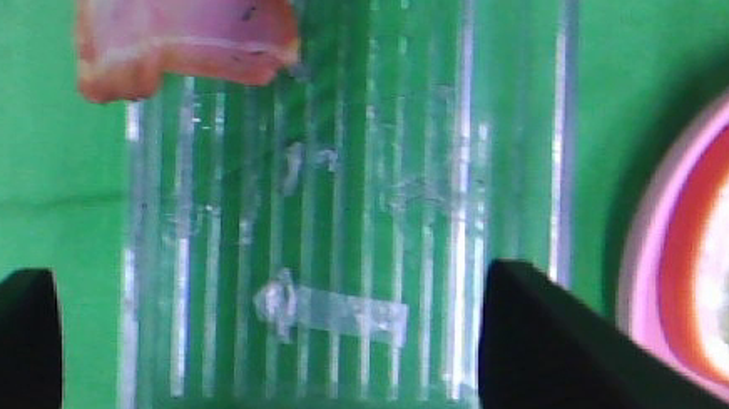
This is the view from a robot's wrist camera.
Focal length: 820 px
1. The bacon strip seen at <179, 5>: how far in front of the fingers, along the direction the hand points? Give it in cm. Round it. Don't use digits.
Seventeen centimetres.
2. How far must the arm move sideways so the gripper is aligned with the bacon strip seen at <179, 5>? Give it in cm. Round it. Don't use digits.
Three centimetres to the left.
